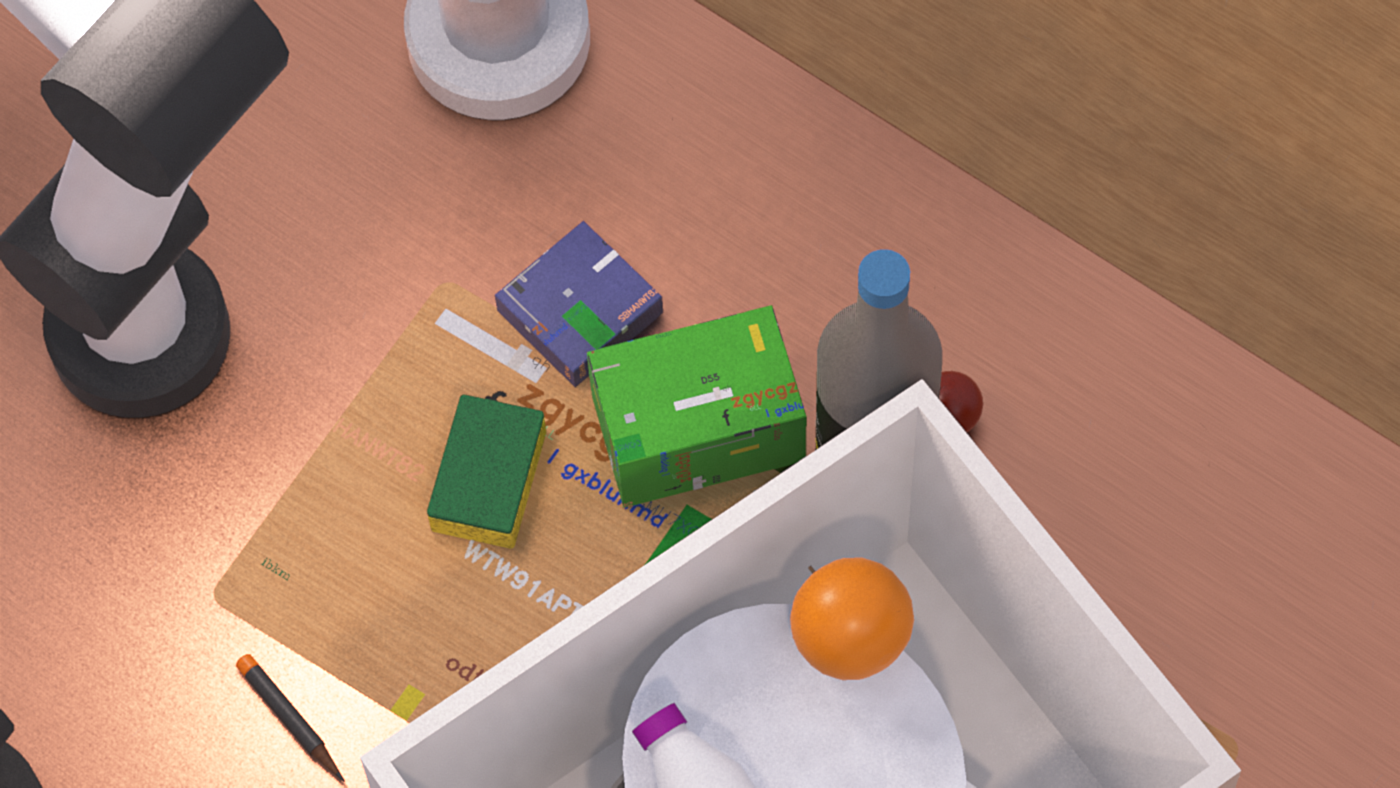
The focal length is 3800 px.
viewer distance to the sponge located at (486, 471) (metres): 2.43
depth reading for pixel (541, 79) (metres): 2.55
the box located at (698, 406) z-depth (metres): 2.40
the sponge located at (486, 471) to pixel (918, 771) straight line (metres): 0.37
